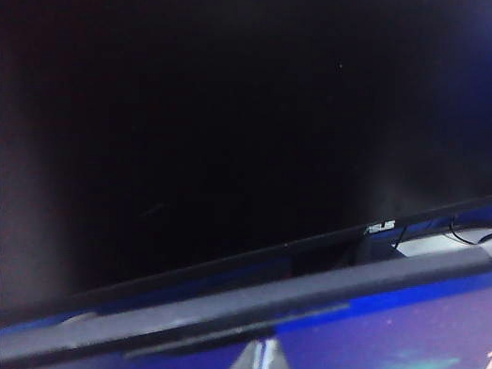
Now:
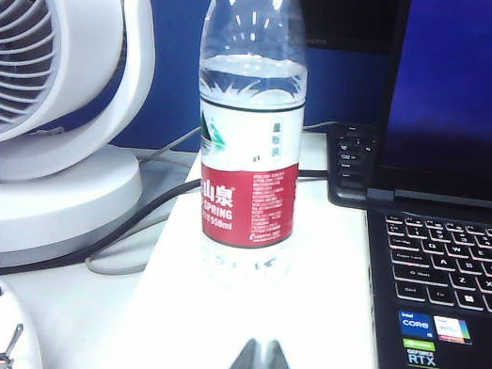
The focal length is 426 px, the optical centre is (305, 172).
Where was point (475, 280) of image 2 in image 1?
out of view
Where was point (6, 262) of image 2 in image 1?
out of view
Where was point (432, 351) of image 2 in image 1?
out of view
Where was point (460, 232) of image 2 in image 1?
out of view
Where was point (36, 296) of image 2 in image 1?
out of view
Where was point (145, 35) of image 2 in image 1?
out of view
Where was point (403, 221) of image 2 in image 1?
out of view
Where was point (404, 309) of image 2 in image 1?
out of view
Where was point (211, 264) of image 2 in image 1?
out of view
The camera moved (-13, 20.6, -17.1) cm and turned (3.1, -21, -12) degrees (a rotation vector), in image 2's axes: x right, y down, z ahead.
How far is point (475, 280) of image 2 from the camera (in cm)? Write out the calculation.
Same point in image 1: out of view, so can't triangulate
Depth: about 29.6 cm
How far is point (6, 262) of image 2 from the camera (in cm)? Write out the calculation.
Same point in image 1: out of view, so can't triangulate
Depth: about 36.6 cm
